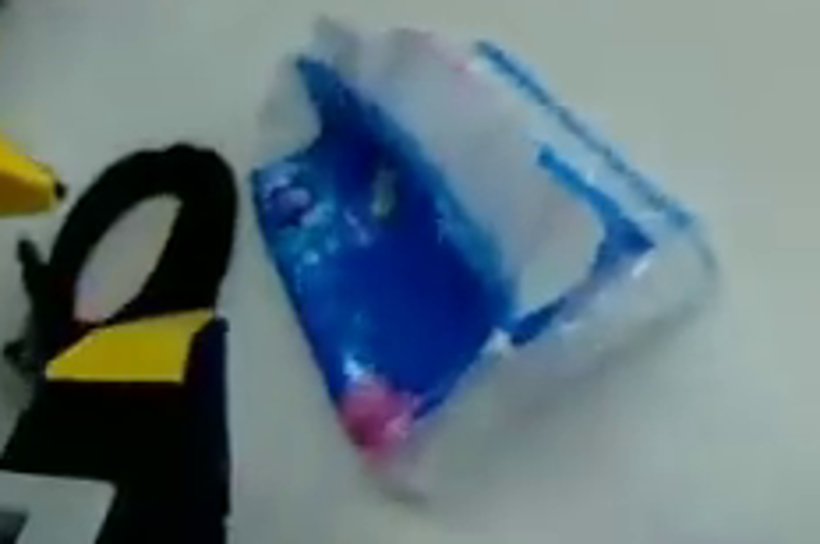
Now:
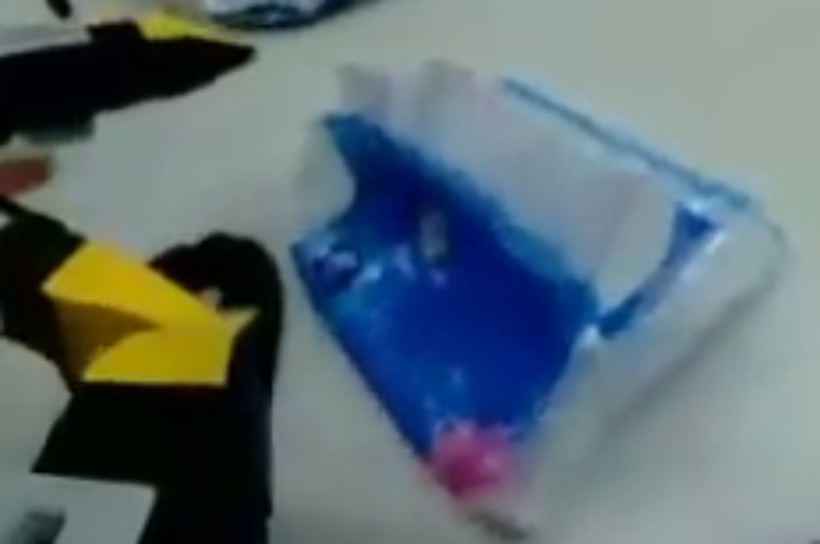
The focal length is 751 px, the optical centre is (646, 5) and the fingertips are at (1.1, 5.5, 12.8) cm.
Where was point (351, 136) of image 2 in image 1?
[319, 82]
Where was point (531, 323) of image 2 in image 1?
[458, 303]
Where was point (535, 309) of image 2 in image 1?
[463, 291]
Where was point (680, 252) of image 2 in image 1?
[608, 267]
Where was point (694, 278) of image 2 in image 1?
[613, 298]
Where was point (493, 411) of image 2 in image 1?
[407, 378]
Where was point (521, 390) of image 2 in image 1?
[437, 366]
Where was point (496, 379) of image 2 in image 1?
[416, 349]
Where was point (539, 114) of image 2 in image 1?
[508, 89]
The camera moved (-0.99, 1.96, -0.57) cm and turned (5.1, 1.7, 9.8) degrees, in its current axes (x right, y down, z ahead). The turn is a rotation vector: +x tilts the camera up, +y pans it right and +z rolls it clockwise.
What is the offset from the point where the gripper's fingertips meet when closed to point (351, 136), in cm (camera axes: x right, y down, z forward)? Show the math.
Match in image 1: (319, 82)
Lens distortion: large, but it has little effect on this depth
With the camera's turn undone = (319, 82) rotated by (-5.1, -1.7, -9.8) degrees = (311, 210)
Disparity in y = 210 − 136 = 74 px
Pixels from centre = 210 − 5 = 205 px
Depth = (focal length × move down − pixels from centre × move ahead) ÷ disparity = (751 × 1.96 − 205 × (-0.57)) ÷ 74 = (1471.96 − (-116.85)) ÷ 74 = 1588.81 ÷ 74 = 21.5 cm
Right of the camera ≈ -9.0 cm
Down from the camera ≈ 4.0 cm
Offset = (right, down, depth) − fingertips = (-9.0, 4.0, 21.5) − (1.1, 5.5, 12.8) = (-10.1, -1.5, 8.7) cm
Between the fingers? no
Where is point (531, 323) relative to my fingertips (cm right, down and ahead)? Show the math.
Match in image 1: (458, 303)
Lens distortion: large, but it has little effect on this depth
With the camera's turn undone = (458, 303) rotated by (-5.1, -1.7, -9.8) degrees = (488, 417)
Disparity in y = 417 − 323 = 94 px
Pixels from centre = 417 − 5 = 412 px
Depth = (focal length × move down − pixels from centre × move ahead) ÷ disparity = (751 × 1.96 − 412 × (-0.57)) ÷ 94 = (1471.96 − (-234.84)) ÷ 94 = 1706.8 ÷ 94 = 18.2 cm
Right of the camera ≈ -3.0 cm
Down from the camera ≈ 8.3 cm
Offset = (right, down, depth) − fingertips = (-3.0, 8.3, 18.2) − (1.1, 5.5, 12.8) = (-4.1, 2.8, 5.4) cm
Between the fingers? no
